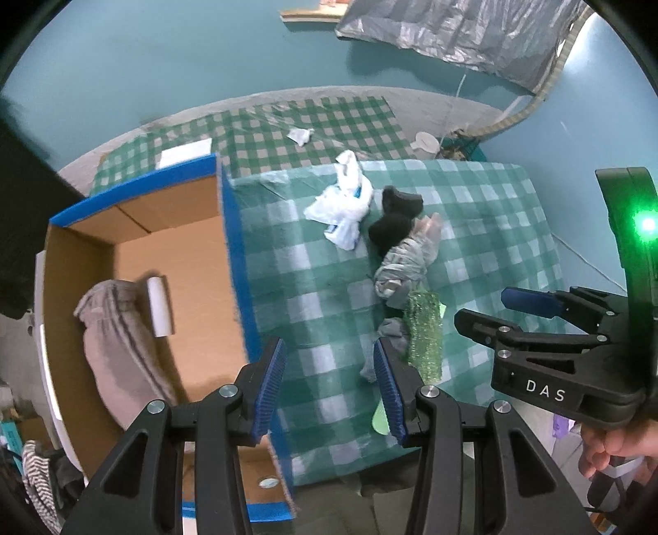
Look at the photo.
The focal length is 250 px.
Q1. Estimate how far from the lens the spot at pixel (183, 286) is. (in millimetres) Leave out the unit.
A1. 256

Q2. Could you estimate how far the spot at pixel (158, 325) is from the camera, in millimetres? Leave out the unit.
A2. 231

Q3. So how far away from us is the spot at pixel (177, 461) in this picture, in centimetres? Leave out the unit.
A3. 5.5

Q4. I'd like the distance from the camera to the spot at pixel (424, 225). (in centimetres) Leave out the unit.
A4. 26.4

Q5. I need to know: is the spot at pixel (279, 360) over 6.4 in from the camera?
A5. no

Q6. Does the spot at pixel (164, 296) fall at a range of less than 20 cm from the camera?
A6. no

